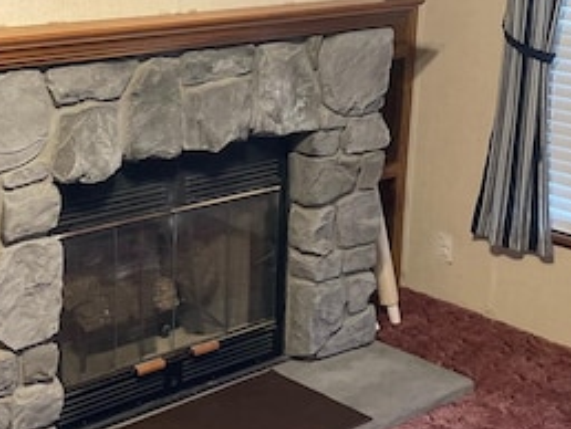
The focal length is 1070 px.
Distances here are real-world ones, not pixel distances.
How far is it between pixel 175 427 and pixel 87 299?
468 mm

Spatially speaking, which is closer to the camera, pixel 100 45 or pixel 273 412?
pixel 100 45

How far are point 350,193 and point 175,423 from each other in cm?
100

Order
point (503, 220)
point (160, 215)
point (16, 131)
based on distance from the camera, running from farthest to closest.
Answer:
point (503, 220) > point (160, 215) > point (16, 131)

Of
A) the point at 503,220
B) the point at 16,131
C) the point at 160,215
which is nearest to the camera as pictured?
the point at 16,131

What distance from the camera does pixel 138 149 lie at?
2.95 meters

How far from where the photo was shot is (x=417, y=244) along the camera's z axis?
4.48m

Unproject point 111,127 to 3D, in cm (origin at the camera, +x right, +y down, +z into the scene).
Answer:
(-47, -24, 285)

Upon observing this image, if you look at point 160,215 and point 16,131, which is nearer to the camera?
point 16,131

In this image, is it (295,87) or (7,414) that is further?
(295,87)

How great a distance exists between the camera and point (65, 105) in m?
2.72

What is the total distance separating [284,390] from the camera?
3.50m

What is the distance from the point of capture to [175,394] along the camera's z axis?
339 cm

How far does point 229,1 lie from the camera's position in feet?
10.4

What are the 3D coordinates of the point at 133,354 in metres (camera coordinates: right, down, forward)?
(-0.47, 0.43, 3.29)

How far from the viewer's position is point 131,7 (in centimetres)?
290

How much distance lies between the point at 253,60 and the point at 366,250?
36.4 inches

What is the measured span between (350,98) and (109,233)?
955 millimetres

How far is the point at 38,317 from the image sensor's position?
2.82 m

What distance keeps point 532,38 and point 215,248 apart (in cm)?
134

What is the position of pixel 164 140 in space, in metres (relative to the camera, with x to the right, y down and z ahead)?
(-0.34, -0.21, 3.00)

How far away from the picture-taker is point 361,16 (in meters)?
3.46

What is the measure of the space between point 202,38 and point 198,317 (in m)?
0.97
